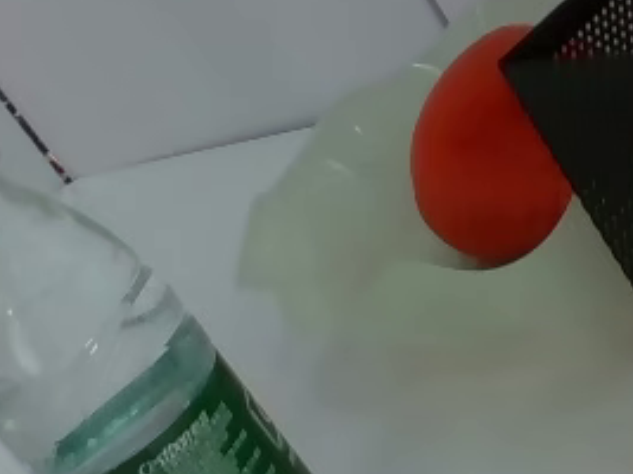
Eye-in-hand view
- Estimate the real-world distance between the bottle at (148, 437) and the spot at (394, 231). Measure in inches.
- 8.0 inches
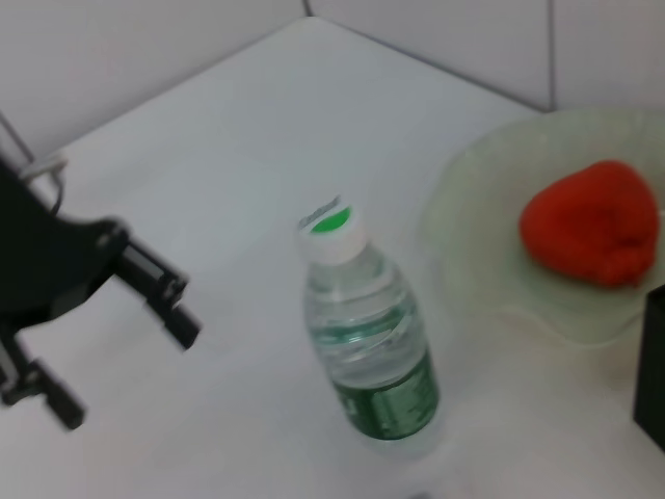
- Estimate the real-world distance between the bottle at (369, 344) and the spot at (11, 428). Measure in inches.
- 12.5 inches
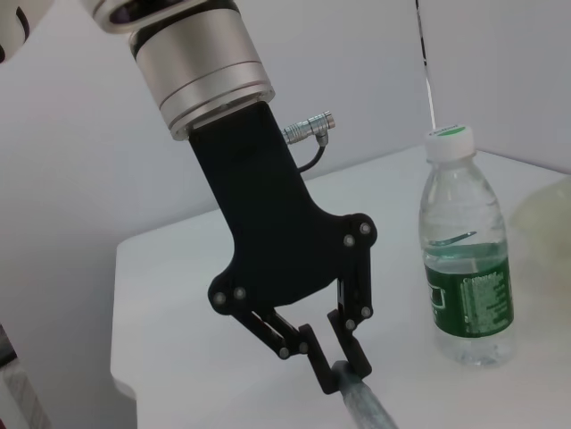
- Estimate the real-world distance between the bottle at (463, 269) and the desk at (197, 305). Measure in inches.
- 13.0 inches
